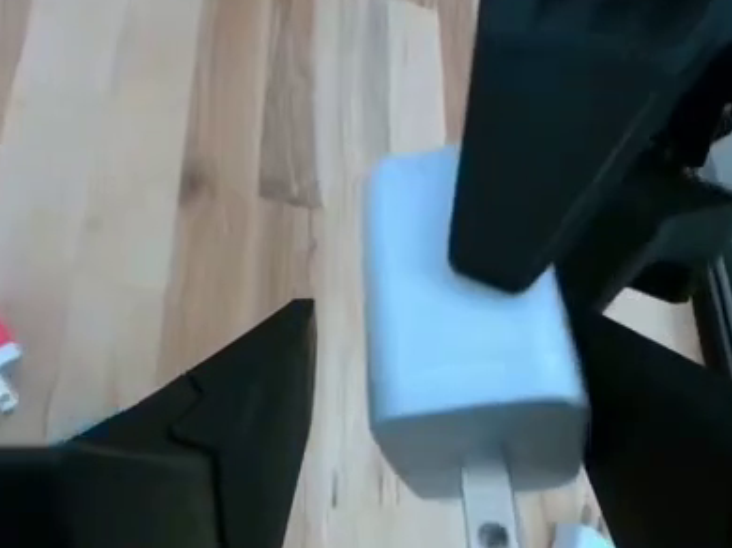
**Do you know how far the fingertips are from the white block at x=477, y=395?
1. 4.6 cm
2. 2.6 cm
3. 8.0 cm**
2

